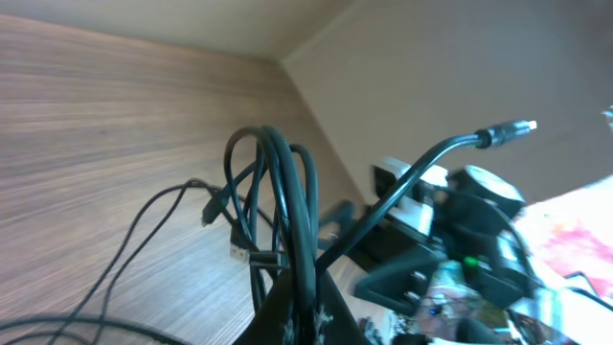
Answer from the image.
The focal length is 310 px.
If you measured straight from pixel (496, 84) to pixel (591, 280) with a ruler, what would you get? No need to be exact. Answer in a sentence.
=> Going straight from pixel (496, 84) to pixel (591, 280) covers 2.01 m.
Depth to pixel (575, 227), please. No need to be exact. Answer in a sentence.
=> Along the camera's viewing axis, pixel (575, 227) is 1.97 m out.
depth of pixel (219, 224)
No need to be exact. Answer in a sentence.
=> Pixel (219, 224) appears at a camera distance of 0.51 m.
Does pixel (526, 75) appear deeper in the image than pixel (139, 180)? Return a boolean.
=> True
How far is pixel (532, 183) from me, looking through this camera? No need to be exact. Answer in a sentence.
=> Seen from the camera, pixel (532, 183) lies at a depth of 0.82 m.
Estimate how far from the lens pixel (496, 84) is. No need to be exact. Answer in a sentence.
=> By my estimate, pixel (496, 84) is 0.81 m from the camera.
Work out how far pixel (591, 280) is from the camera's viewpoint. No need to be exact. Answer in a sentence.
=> The range from the camera to pixel (591, 280) is 1.99 m.
